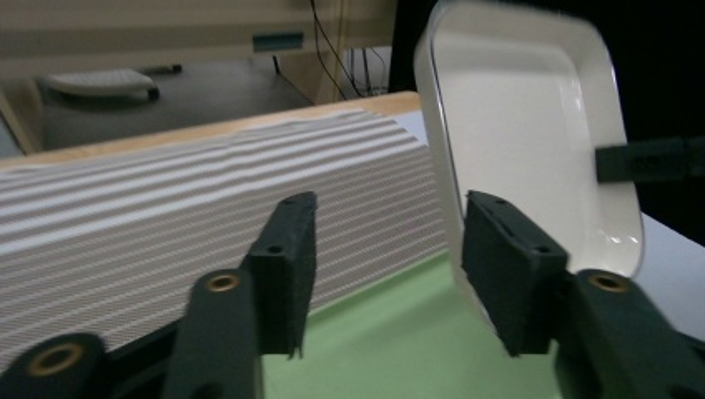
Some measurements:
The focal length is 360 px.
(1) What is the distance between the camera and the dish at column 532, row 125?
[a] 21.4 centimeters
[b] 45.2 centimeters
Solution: a
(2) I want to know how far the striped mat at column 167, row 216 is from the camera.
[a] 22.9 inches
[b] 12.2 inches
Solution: b
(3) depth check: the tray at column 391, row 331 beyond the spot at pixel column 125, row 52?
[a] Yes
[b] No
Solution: b
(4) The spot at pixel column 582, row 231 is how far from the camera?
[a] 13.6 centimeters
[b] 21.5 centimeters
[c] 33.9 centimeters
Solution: b
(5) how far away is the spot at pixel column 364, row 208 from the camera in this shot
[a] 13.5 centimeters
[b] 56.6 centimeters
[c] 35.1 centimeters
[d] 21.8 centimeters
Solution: c
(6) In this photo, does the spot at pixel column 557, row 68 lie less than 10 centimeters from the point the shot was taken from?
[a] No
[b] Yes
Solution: a
